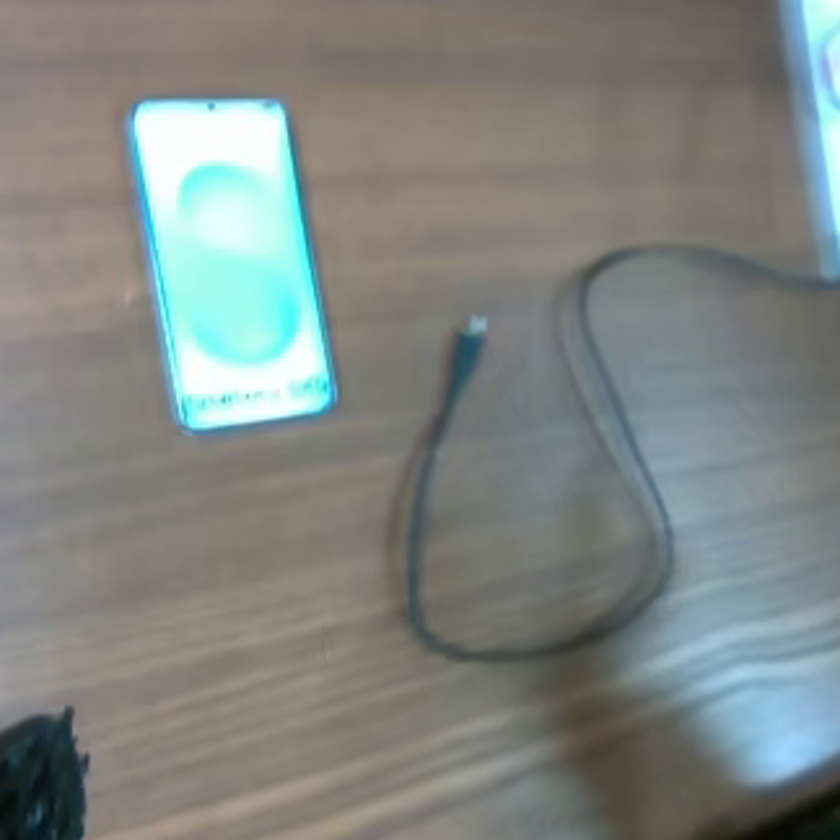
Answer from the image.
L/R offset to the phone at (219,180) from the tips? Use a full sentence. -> The side offset from the fingertips to the phone at (219,180) works out to 12.5 cm left.
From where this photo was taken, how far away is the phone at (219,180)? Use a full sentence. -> The z-distance from the camera to the phone at (219,180) is 38.7 cm.
